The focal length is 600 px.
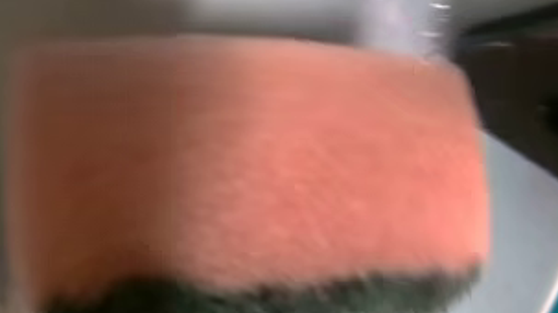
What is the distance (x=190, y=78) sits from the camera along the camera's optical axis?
61mm

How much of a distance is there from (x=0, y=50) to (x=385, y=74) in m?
0.045

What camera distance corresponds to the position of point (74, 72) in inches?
2.36

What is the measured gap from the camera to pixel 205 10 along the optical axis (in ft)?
0.244

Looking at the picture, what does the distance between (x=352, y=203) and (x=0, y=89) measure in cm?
4.3

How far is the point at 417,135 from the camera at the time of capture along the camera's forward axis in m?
0.074

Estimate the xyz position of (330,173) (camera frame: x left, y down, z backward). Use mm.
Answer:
(-5, 2, -67)

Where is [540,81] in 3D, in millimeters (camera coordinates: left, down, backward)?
(-34, -10, -86)

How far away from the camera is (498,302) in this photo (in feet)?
0.424

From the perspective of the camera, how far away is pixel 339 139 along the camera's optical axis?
0.224 ft

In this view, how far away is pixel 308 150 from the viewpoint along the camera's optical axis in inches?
2.60

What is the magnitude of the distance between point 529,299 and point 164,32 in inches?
3.72

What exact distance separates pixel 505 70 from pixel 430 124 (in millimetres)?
21

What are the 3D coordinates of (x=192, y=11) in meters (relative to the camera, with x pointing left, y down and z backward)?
(0.011, -0.018, -0.074)

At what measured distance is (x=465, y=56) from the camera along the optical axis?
9.3 centimetres

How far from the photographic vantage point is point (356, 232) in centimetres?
6.8

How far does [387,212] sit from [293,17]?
0.092ft
